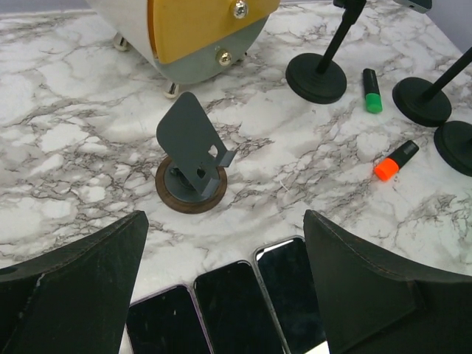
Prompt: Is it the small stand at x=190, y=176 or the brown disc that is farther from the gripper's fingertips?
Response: The brown disc

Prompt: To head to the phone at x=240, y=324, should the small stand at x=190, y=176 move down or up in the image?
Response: Down

